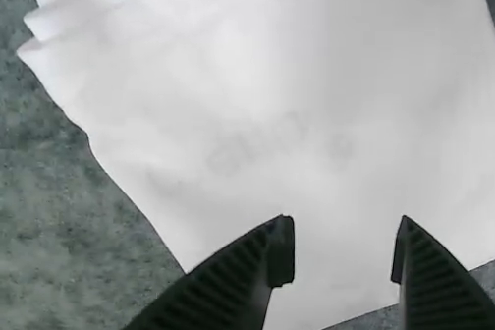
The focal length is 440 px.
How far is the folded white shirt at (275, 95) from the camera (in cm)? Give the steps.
Physical size ≈ 15.5 cm
Endpoints: (99, 163), (489, 13)
Size in the image = √((489 - 99)² + (163 - 13)²) = 418 px
Distance = focal length · physical size / size in the image = 440 · 15.5 / 418 = 16.3 cm
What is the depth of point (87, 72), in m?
0.16
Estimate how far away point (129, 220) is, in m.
0.19
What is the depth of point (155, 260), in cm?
19.3
